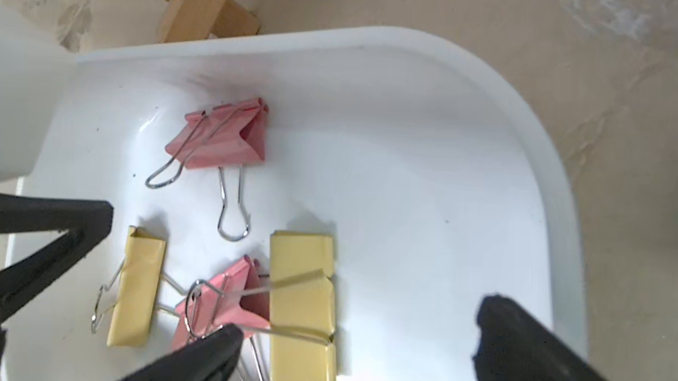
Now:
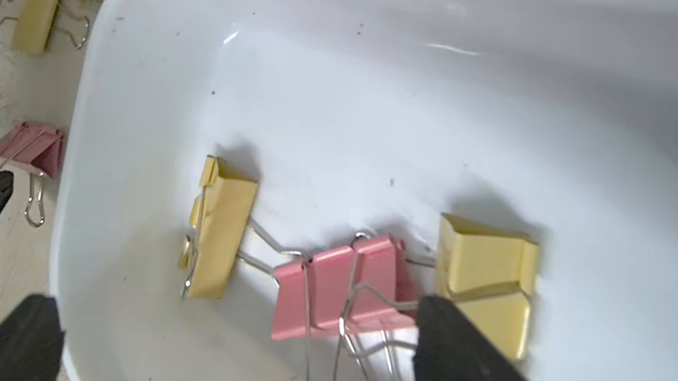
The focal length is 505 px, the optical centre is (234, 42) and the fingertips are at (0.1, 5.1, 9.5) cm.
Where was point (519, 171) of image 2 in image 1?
[323, 190]
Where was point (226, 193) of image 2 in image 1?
[138, 249]
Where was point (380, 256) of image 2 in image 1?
[240, 275]
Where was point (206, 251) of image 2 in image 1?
[124, 302]
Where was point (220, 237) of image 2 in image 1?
[136, 290]
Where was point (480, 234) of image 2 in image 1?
[289, 236]
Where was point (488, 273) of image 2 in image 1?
[297, 265]
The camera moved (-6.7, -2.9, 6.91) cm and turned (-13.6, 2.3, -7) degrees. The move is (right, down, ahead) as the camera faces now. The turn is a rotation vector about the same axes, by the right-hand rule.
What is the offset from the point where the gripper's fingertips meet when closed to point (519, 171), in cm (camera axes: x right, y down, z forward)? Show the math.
In image 1: (323, 190)
Lens distortion: small
Without the rotation = (323, 190) rotated by (13.6, -2.3, 7) degrees = (288, 74)
Shift in x = 288 - 519 = -231 px
Pixels from centre = 288 - 234 = 54 px
Depth = (focal length × move right - pixels from centre × move ahead) / shift = (505 × (-6.7) - 54 × 6.91) / (-231) = (-3383.5 - 373.14) / (-231) = -3756.64 / (-231) = 16.3 cm
Right of the camera ≈ 9.3 cm
Down from the camera ≈ 3.9 cm
From the fingertips = (right, down, depth) - fingertips = (9.3, 3.9, 16.3) - (0.1, 5.1, 9.5) = (9.2, -1.2, 6.8) cm
Would the fingertips close on that exact spot? no
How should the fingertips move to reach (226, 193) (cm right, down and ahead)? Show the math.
In image 1: (138, 249)
Lens distortion: small
Without the rotation = (138, 249) rotated by (13.6, -2.3, 7) degrees = (107, 107)
Shift in x = 107 - 226 = -119 px
Pixels from centre = 107 - 234 = -127 px
Depth = (focal length × move right - pixels from centre × move ahead) / shift = (505 × (-6.7) - (-127) × 6.91) / (-119) = (-3383.5 - (-877.57)) / (-119) = -2505.93 / (-119) = 21.1 cm
Right of the camera ≈ -0.3 cm
Down from the camera ≈ 5.9 cm
From the fingertips = (right, down, depth) - fingertips = (-0.3, 5.9, 21.1) - (0.1, 5.1, 9.5) = (-0.4, 0.8, 11.6) cm
Would the fingertips close on that exact spot? no
